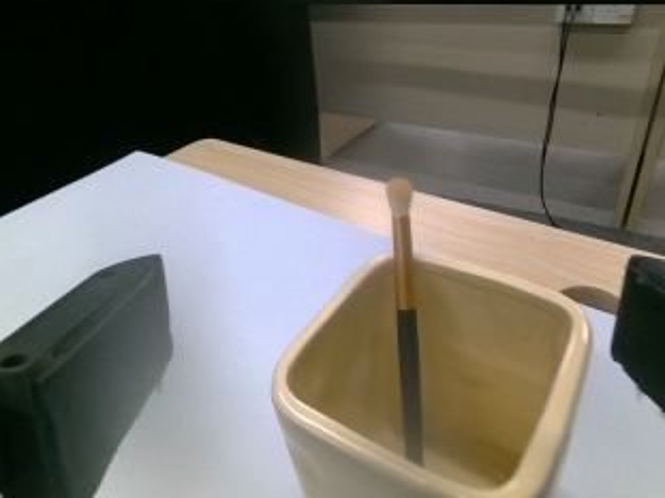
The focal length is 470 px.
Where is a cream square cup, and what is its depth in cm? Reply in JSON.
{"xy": [503, 332], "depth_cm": 17.4}
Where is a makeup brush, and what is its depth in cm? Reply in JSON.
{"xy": [396, 187], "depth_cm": 17.1}
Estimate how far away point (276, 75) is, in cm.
128.9
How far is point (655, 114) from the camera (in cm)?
115.7
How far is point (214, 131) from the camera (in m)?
1.25
